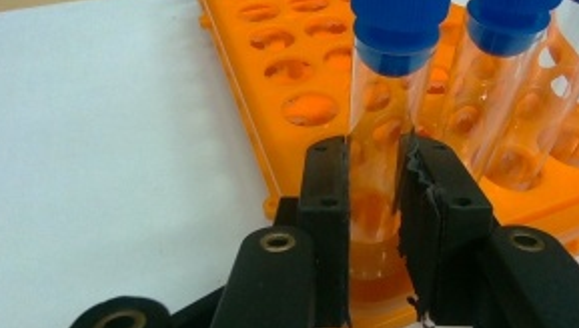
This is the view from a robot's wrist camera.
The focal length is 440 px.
Is point (x=143, y=165) nearer the camera than the blue-capped tube at (x=389, y=91), or is it the reverse?
The blue-capped tube at (x=389, y=91)
How far is point (x=139, y=173) to point (x=69, y=71)? Round it.
10 centimetres
Say which is more distant from the camera: point (x=457, y=313) or point (x=69, y=71).
Point (x=69, y=71)
Which of point (x=357, y=141) and point (x=259, y=49) is the camera farther from?
Point (x=259, y=49)
How long would a straight line from point (x=353, y=305) to point (x=357, y=141) be? Round it.
4 centimetres
Compute the depth of point (x=353, y=305) in camera coordinates. Round it.
10 centimetres
What's the as-the-crow-flies distance from point (x=259, y=49) to the blue-capped tube at (x=389, y=91)? Round it.
11 centimetres
What's the camera depth reading for point (x=139, y=173)? Round it.
20 centimetres
